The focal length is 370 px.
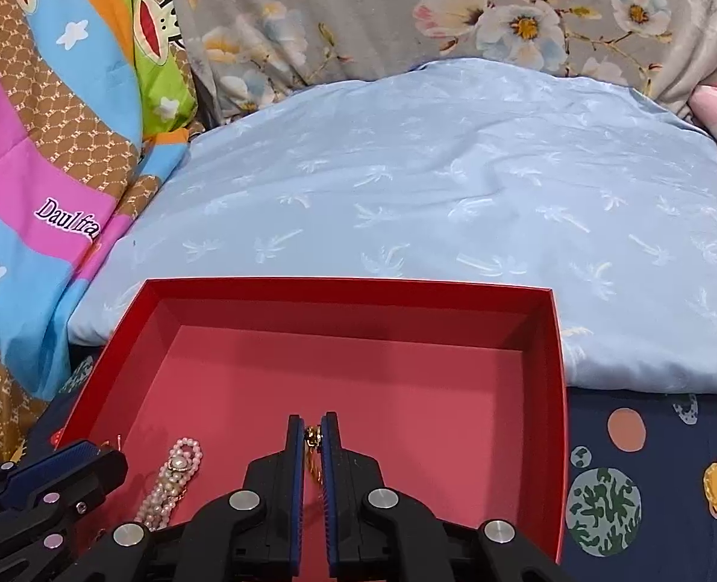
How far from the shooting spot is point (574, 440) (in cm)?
17.7

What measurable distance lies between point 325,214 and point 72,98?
1.624ft

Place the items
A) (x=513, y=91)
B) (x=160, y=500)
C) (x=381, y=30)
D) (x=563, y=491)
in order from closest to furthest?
1. (x=563, y=491)
2. (x=160, y=500)
3. (x=513, y=91)
4. (x=381, y=30)

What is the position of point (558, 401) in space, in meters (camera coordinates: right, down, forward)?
(0.081, 0.041, 0.128)

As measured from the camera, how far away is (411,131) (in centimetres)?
53.9

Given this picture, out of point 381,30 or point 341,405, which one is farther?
point 381,30

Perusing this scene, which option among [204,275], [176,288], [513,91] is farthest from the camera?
[513,91]

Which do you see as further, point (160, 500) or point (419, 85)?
point (419, 85)

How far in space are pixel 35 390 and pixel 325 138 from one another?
52.6cm

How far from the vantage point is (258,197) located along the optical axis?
0.399m

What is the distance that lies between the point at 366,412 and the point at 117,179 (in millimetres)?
477

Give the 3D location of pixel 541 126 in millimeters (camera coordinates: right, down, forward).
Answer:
(306, -276, 519)

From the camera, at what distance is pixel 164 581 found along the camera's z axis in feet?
0.166

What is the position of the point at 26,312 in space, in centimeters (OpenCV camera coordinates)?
(-33.0, 1.0, 26.5)

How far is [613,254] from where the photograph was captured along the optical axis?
25.2 centimetres

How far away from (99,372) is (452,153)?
429mm

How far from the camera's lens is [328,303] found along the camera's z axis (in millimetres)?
199

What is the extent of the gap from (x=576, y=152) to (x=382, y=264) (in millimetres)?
374

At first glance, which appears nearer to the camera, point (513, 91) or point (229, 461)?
point (229, 461)

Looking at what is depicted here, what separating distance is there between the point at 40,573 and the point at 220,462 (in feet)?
0.443

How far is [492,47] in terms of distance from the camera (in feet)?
2.338

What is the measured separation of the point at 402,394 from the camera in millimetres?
189

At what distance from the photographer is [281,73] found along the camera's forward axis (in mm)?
858
